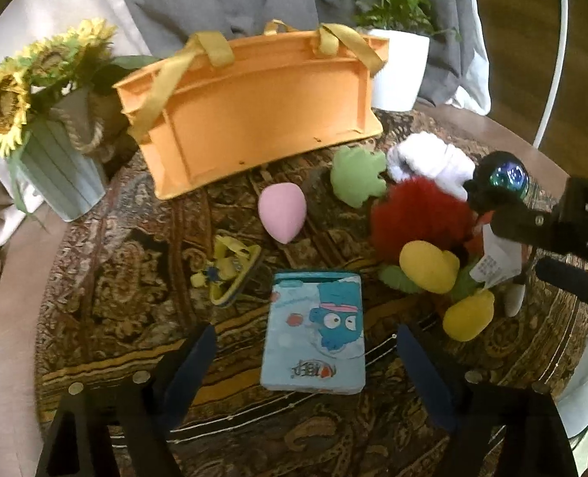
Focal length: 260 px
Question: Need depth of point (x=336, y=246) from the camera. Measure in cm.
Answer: 19.8

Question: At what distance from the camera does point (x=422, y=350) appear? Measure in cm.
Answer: 8.0

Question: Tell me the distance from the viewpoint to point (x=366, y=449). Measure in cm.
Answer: 10.1

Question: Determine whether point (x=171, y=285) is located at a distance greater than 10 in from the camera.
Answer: No

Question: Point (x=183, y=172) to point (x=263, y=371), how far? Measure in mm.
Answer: 207

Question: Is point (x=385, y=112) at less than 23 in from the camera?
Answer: Yes

